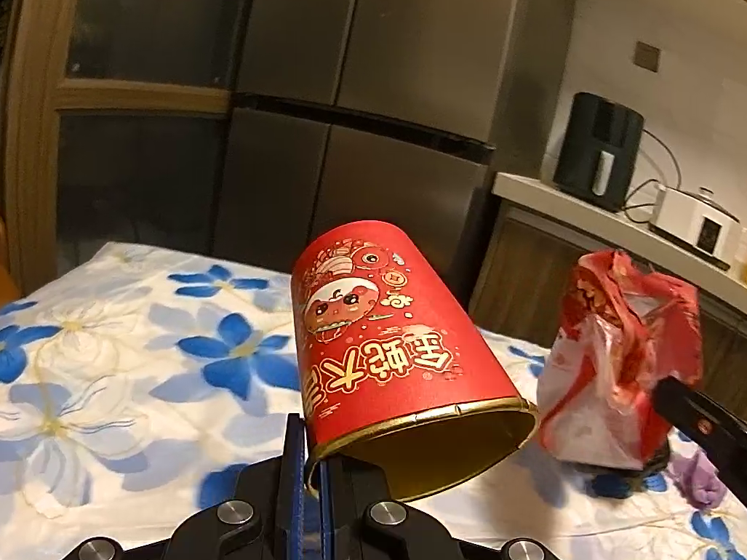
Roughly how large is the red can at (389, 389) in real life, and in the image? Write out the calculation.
Physical span ~ 9.7 cm
Opposite edges: (297, 262), (458, 483)
Span in pixels = sqrt((458 - 297)**2 + (483 - 262)**2) = 273 px
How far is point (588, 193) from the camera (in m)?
0.962
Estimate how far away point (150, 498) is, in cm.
19.3
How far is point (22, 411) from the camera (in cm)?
21.5
